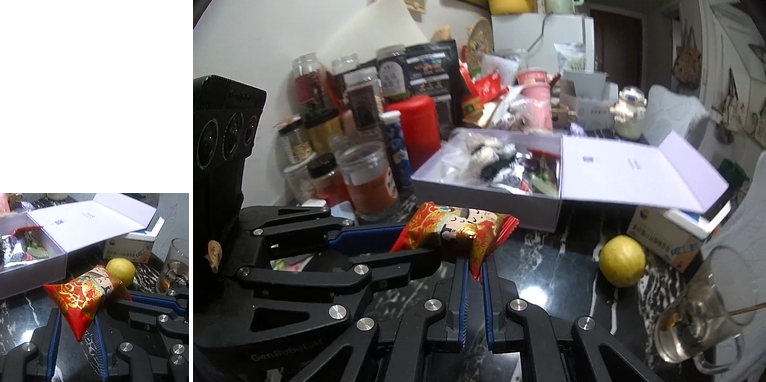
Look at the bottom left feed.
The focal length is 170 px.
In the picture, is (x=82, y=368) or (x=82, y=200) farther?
(x=82, y=200)

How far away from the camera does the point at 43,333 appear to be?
0.305 feet

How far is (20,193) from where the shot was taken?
0.534 metres

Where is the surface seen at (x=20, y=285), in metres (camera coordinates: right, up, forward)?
(-0.125, 0.002, 0.274)

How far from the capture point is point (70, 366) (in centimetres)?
21.5

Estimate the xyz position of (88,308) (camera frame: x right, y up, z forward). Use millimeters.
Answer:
(-4, -14, 113)

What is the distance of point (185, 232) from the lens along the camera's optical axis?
59.4 cm

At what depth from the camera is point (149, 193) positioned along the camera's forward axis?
2011mm

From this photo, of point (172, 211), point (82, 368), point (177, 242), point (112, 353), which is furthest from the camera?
point (172, 211)

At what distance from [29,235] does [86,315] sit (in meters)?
0.302

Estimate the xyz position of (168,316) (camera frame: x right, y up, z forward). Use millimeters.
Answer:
(50, -20, 107)

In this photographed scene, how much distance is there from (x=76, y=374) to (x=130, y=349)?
157 mm

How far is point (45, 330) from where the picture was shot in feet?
0.311

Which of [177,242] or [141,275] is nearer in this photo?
[177,242]

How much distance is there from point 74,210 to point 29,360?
43.1 centimetres

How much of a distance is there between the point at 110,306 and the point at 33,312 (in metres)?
0.175

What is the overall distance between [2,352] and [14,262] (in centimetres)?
16.8

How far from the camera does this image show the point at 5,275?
24.2 cm

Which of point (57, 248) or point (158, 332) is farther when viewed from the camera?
point (57, 248)

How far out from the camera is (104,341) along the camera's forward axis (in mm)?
89

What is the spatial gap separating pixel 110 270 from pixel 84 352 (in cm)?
15.4

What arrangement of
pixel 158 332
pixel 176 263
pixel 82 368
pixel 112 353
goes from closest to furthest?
pixel 112 353 → pixel 158 332 → pixel 82 368 → pixel 176 263

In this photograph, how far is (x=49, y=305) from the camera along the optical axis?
28.3cm
